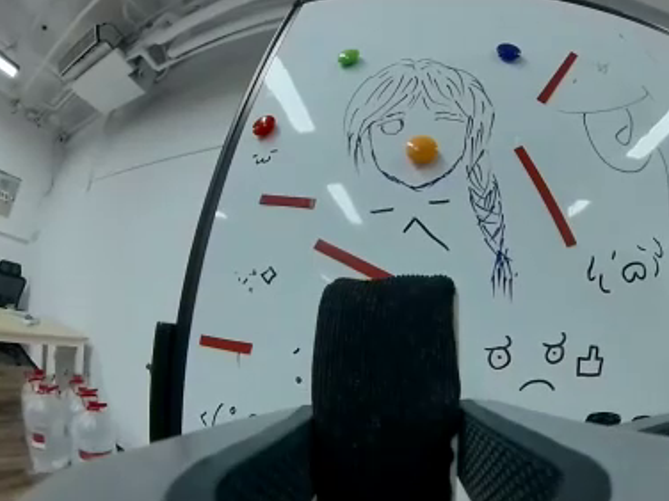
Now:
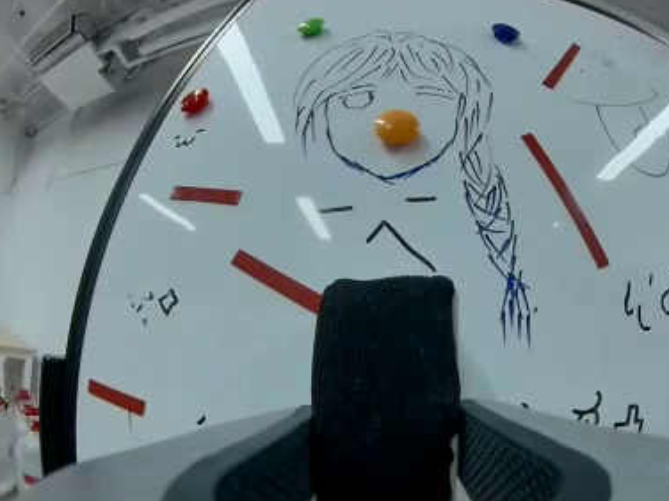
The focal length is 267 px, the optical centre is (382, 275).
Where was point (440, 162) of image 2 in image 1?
[453, 174]
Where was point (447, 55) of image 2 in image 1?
[459, 80]
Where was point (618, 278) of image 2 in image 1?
[583, 253]
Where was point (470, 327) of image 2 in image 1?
[471, 286]
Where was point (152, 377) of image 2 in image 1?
[257, 327]
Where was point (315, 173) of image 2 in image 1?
[365, 184]
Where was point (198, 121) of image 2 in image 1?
[269, 143]
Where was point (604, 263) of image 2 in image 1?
[571, 243]
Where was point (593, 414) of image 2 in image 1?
[559, 349]
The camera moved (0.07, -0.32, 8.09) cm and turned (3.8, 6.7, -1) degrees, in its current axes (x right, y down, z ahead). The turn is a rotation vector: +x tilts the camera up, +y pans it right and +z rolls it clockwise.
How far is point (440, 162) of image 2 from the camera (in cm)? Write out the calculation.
In image 1: (453, 174)
Lens distortion: small
With the camera's turn undone = (453, 174) rotated by (-3.8, -6.7, 1) degrees = (421, 197)
Shift in y = 197 - 162 = 35 px
Pixels from centre = 197 - 275 = -78 px
Depth = (focal length · move down - pixels from centre · move ahead) / shift = (267 · (-0.32) - (-78) · 8.09) / 35 = (-85.44 - (-631.02)) / 35 = 545.58 / 35 = 15.6 cm
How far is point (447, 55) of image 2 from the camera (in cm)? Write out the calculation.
In image 1: (459, 80)
Lens distortion: too large to triangulate
Depth ≈ 19.5 cm
